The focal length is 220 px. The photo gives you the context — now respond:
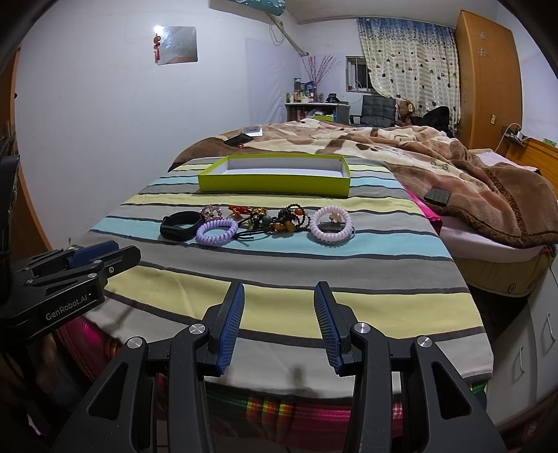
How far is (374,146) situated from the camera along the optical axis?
0.944m

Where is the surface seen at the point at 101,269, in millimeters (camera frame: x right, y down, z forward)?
(-125, 25, 113)

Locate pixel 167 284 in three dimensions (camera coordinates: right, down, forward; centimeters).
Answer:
(-11.0, 5.1, 19.0)

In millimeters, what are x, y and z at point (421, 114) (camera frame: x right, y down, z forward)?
(1719, -1435, 1836)

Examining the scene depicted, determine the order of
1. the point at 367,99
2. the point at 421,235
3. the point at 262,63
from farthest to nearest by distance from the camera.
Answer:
the point at 367,99, the point at 262,63, the point at 421,235

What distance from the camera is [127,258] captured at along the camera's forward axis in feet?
0.491

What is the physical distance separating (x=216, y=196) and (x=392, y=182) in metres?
0.348

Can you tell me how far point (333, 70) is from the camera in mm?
2214

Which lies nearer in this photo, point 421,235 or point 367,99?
point 421,235

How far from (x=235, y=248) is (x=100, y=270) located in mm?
151

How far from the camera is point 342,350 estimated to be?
6.9cm

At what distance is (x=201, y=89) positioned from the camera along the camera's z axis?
4.882ft

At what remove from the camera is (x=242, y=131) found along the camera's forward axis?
1.128 meters

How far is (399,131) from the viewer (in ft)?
3.927

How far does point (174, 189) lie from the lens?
16.55 inches

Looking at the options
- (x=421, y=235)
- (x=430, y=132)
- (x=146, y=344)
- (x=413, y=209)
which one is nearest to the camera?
(x=146, y=344)

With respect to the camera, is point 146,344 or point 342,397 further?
point 342,397

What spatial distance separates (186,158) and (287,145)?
498 millimetres

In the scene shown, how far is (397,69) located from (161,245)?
9.672ft

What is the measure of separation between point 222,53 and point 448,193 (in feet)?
7.036

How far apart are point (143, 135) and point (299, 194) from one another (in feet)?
5.065

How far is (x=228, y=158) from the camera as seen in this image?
496 millimetres

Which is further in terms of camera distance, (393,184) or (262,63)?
(262,63)
